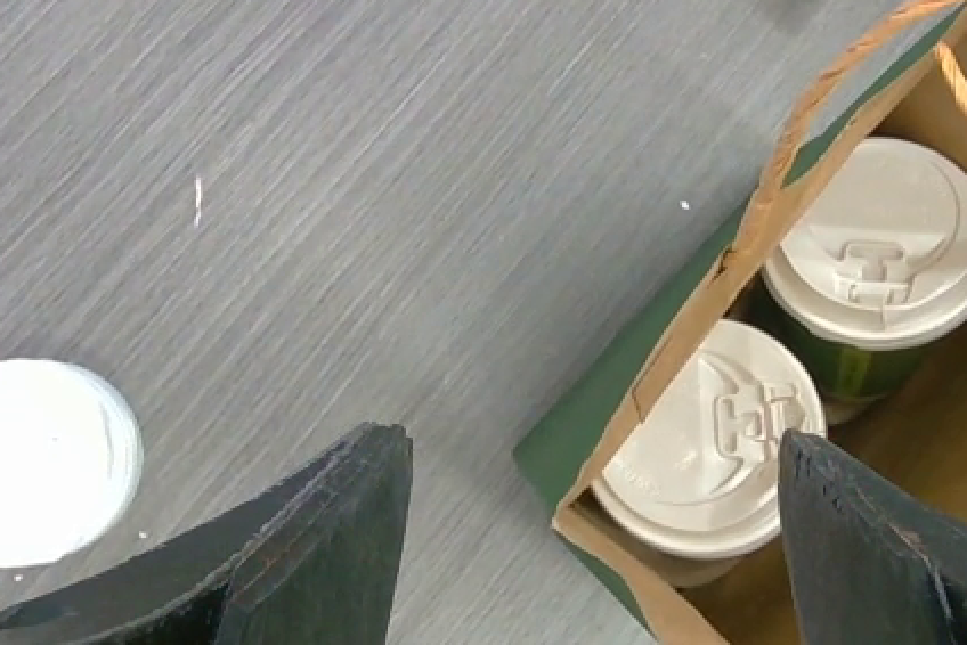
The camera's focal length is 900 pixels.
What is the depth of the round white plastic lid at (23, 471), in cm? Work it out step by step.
True span: about 8.8 cm
Edge pixels: (23, 361), (23, 566)
Span in pixels = 566 - 361 = 205 px
Depth = focal length * true span / span in pixels = 900 * 8.8 / 205 = 38.6 cm
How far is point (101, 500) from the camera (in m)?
0.391
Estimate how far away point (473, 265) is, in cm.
44.6
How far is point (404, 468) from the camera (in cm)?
14.5
